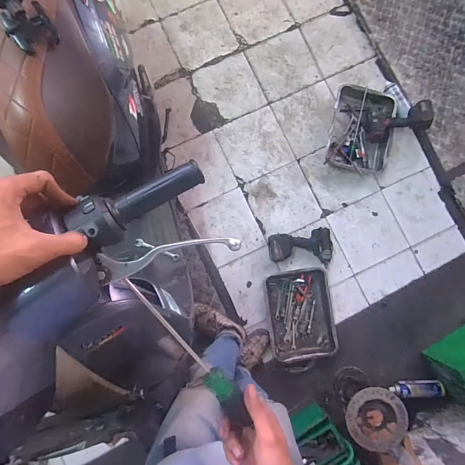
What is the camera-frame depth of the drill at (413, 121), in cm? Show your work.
Opposite edges: (369, 139), (433, 109)
True size parallel to the image plane ≈ 32.4 cm
Apparent size = √((433 - 369)² + (139 - 109)²) = 71 px
Focal length ≈ 300 px
Distance from the camera = focal length · true size / apparent size = 300 · 32.4 / 71 = 136.9 cm
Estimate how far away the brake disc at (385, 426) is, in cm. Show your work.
Opposite edges: (376, 386), (377, 453)
True size parallel to the image plane ≈ 24.1 cm
Apparent size = √((377 - 376)² + (453 - 386)²) = 67 px
Distance from the camera = focal length · true size / apparent size = 300 · 24.1 / 67 = 107.9 cm
